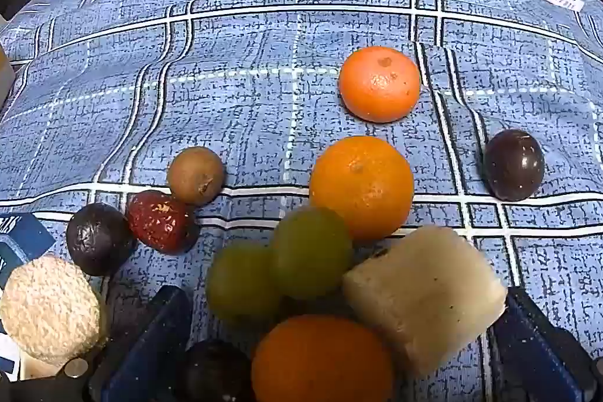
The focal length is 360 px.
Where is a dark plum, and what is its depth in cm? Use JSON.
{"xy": [216, 378], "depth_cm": 8.3}
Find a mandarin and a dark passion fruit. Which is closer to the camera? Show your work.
Mandarin: at (380, 84), depth ≈ 14.4 cm
Dark passion fruit: at (513, 165), depth ≈ 12.4 cm
Comparison: 12.4 < 14.4
Closer: dark passion fruit
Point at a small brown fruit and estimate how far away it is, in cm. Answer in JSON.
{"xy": [196, 175], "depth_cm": 12.4}
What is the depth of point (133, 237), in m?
0.117
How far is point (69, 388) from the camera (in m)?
0.053
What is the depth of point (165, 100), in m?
0.168
